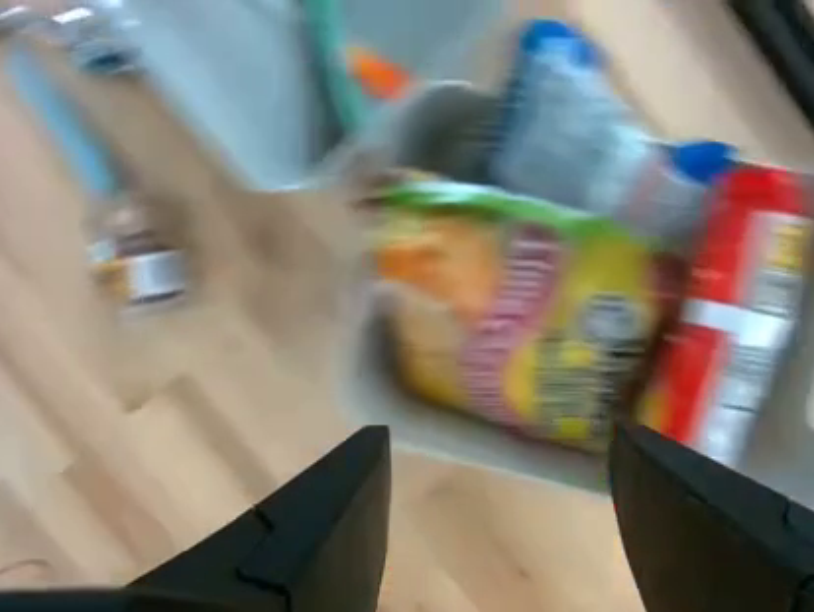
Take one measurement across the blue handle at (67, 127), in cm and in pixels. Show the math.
Real size ≈ 9.3 cm
Opposite edges: (12, 46), (113, 194)
Size in the image = √((113 − 12)² + (194 − 46)²) = 179 px
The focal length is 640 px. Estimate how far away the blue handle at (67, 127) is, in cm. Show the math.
Distance from the camera = focal length × real size / size in the image = 640 × 9.3 / 179 = 33.3 cm
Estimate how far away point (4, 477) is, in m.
0.36
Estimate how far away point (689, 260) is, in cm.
20.4
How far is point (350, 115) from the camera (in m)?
0.29
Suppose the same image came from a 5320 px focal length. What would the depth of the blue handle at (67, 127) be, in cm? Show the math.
Distance from the camera = focal length × real size / size in the image = 5320 × 9.3 / 179 = 276.4 cm
